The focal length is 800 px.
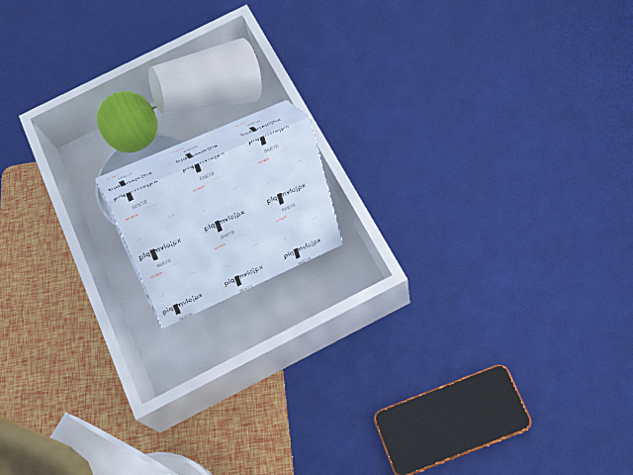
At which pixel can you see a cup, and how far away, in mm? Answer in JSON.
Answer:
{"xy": [207, 78], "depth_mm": 872}

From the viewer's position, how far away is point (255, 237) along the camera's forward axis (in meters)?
0.818

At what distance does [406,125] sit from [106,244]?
0.381 meters

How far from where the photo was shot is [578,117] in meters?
0.927

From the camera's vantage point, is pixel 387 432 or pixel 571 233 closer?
pixel 387 432

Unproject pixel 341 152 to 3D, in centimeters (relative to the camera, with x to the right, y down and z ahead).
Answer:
(3.0, -10.0, 95.2)

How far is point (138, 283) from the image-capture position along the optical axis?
918 millimetres

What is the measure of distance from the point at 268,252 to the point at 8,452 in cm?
37.9

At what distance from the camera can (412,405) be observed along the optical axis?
817mm

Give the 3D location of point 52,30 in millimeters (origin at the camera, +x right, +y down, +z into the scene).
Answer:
(-357, -281, 1088)

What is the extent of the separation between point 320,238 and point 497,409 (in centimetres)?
25.0

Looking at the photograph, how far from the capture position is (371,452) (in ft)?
2.665

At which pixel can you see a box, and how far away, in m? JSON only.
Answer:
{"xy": [223, 211], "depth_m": 0.790}

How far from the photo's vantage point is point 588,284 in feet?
2.784

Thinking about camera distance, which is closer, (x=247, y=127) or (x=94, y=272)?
(x=247, y=127)

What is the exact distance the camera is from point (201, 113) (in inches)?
39.25

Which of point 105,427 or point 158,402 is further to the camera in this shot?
point 105,427

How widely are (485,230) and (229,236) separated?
28.6cm

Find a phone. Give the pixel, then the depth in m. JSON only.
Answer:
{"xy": [452, 421], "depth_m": 0.805}

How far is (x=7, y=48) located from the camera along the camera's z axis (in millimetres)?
1086
